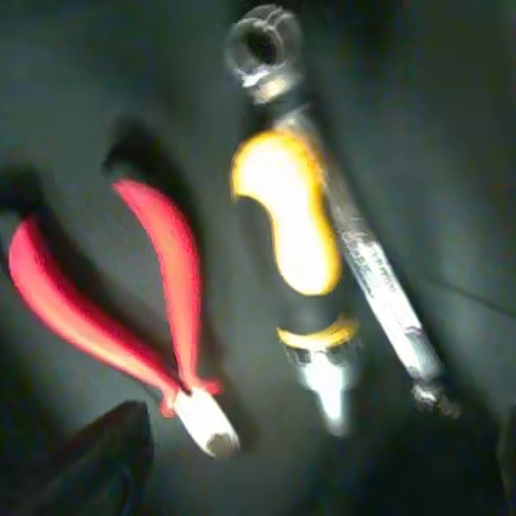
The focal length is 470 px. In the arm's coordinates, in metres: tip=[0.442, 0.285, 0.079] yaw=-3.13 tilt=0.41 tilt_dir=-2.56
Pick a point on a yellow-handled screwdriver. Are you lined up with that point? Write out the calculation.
Yellow-handled screwdriver: pixel (294, 245)
Where the gripper would land: (249, 308)
Gap right in the picture ≈ 0.008 m
Gap up in the picture ≈ 0.028 m
Picture right, in the arm's axes = (cos(yaw), sin(yaw)) = (cos(-3.13), sin(-3.13)) = (-1.000, -0.012)
Picture up, in the arm's axes = (-sin(yaw), cos(yaw)) = (0.012, -1.000)
Move = gap right × picture right + gap up × picture up = 0.008 × (-1.000, -0.012) + 0.028 × (0.012, -1.000) = (-0.008, -0.028) m
New position = tip + move = (0.442, 0.285) + (-0.008, -0.028) = (0.434, 0.257) m
Length of the move = √((-0.008)² + (-0.028)²) = 0.029 m
Lined up (within 0.02 m)? 0.029 ≥ 0.02, so no
